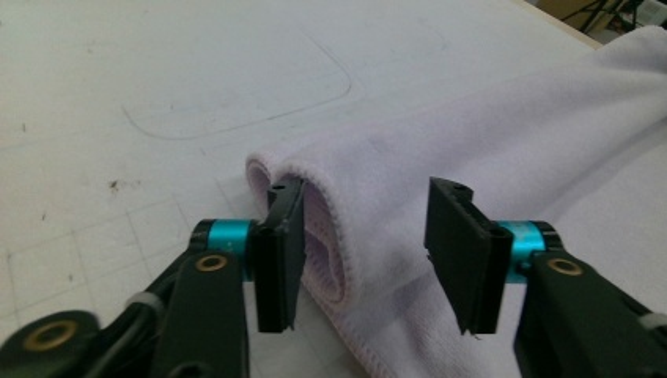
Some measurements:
I want to know how far the spot at 401,185 is from the camera. About 135 mm from the camera.
Which is the closer of the two, the spot at 197,183 or the spot at 353,292? the spot at 353,292
Do you think the spot at 590,274 or the spot at 117,298 is closer to the camera? Closer: the spot at 590,274
does the spot at 411,307 exceed 300 mm in distance from the camera no
the depth at the spot at 608,229? 200 mm or so.
